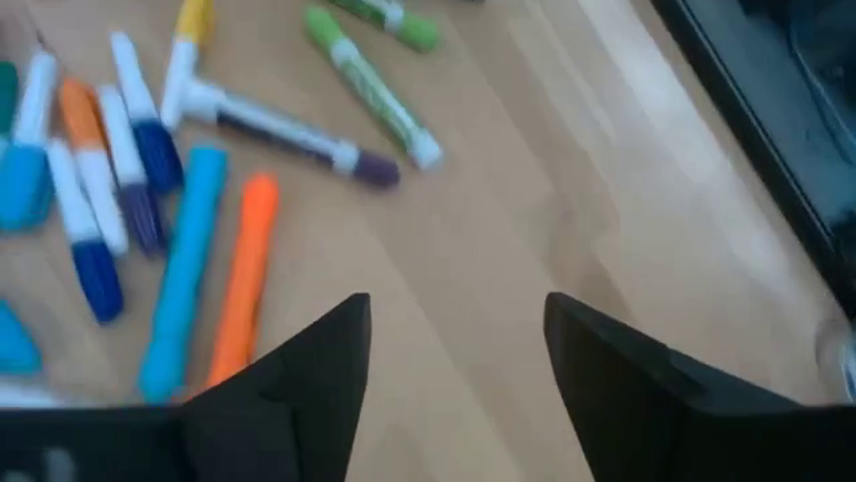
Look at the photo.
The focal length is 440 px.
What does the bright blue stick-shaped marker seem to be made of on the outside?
It seems to be made of plastic.
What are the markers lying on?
a light brown wooden-looking surface
How far are the gripper fingertips from the orange marker at column 241, row 289 in m? A rough figure will do. Leave out the unit.
0.15
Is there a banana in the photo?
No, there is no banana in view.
